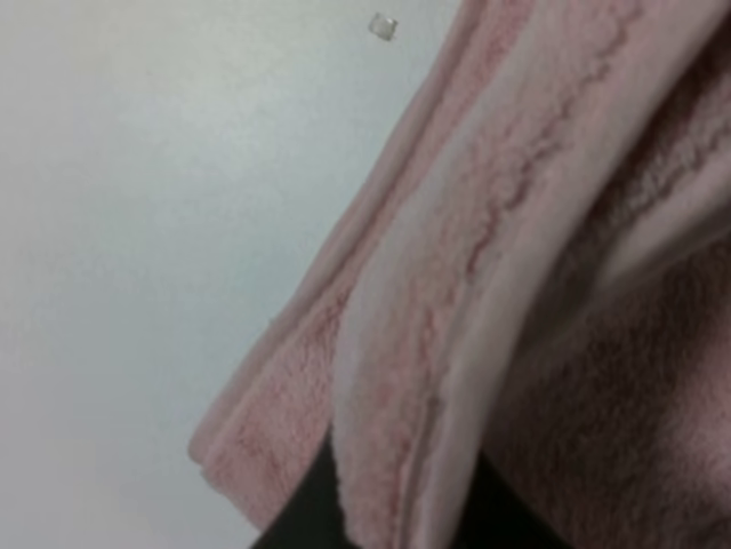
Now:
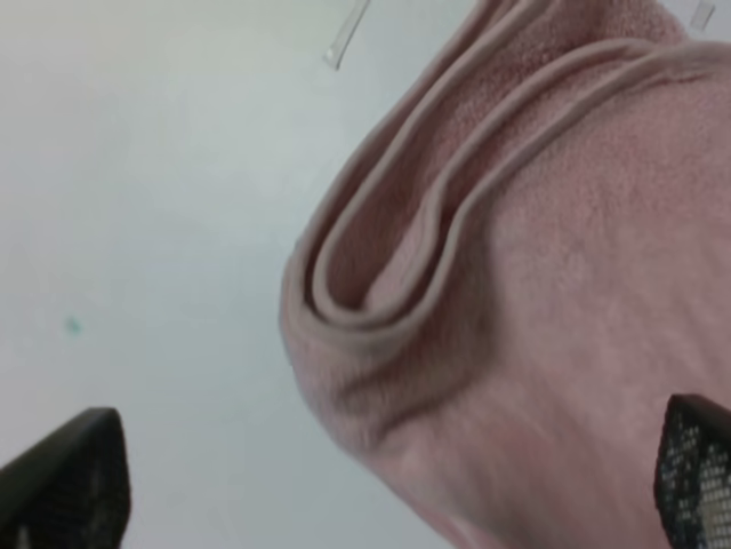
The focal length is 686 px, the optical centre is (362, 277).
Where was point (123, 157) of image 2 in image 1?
out of view
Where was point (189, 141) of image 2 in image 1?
[16, 124]
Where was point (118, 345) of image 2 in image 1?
out of view
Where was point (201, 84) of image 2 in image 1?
[20, 40]
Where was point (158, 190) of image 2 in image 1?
out of view
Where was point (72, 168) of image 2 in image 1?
out of view
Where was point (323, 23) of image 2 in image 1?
out of view
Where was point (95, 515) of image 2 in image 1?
on the gripper
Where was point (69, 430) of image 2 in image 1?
on the gripper
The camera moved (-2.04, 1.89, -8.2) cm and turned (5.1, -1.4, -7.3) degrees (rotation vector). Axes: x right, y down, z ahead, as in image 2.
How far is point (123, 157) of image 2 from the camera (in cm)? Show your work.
In image 1: out of view, so can't triangulate
Estimated depth ≈ 31.4 cm
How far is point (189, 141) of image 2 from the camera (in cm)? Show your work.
In image 1: (16, 124)
Lens distortion: small
Without the rotation = (16, 124) rotated by (-5.1, 1.4, 7.3) degrees = (60, 148)
Disparity in x = 60 − 189 = -129 px
Pixels from centre = 60 − 362 = -302 px
Depth = (focal length × move right − pixels from centre × move ahead) / disparity = (686 × (-2.04) − (-302) × (-8.2)) / (-129) = (-1399.44 − 2476.4) / (-129) = -3875.84 / (-129) = 30.0 cm
